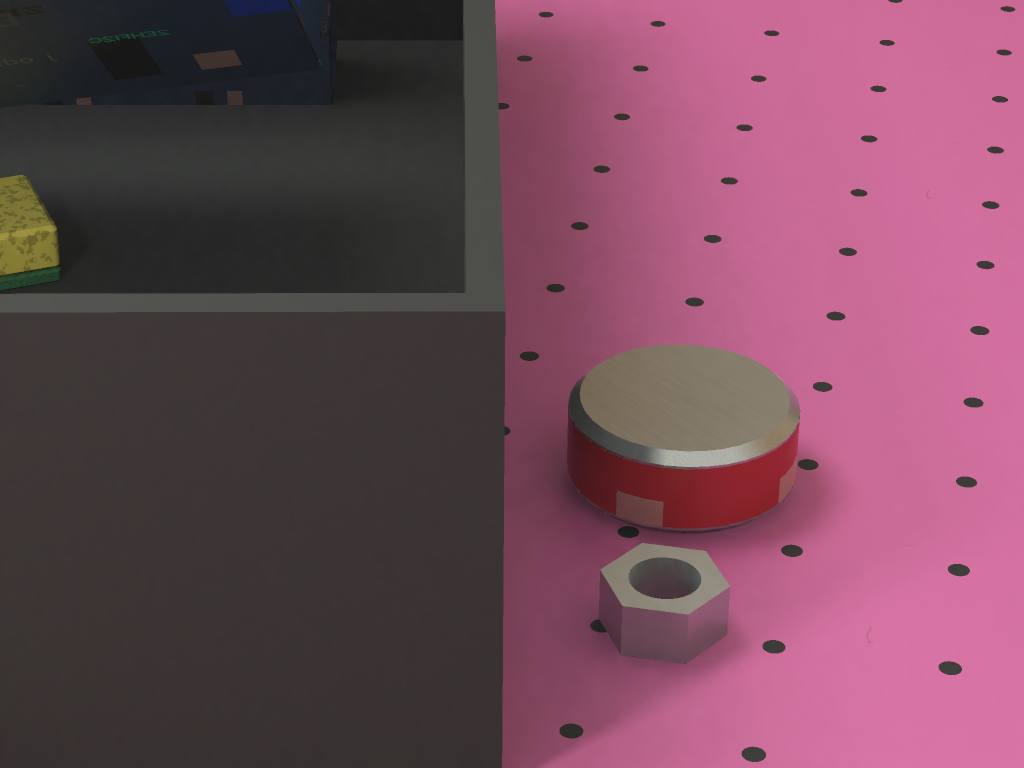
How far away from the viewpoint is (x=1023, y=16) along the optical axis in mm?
1362

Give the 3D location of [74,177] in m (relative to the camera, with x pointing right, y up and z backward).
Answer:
(-0.198, 0.094, -1.181)

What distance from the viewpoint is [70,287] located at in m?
1.091

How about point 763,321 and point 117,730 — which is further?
point 763,321

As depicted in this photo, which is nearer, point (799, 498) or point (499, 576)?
point (499, 576)

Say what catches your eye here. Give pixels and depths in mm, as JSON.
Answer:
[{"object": "can", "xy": [682, 438], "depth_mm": 929}]

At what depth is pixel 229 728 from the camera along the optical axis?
0.801 meters

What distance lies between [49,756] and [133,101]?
51.1 centimetres

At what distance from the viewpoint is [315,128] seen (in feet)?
4.031

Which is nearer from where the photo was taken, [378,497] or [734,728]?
[378,497]

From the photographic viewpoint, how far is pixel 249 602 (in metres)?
0.778

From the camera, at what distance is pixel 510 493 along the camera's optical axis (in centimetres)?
96.1

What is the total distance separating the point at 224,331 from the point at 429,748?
158 millimetres

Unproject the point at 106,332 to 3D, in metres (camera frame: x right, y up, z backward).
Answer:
(-0.114, 0.014, -0.730)

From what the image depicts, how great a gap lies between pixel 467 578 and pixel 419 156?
1.507 feet

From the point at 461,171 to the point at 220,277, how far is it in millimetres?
145

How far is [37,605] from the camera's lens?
2.548ft

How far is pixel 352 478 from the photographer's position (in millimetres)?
756
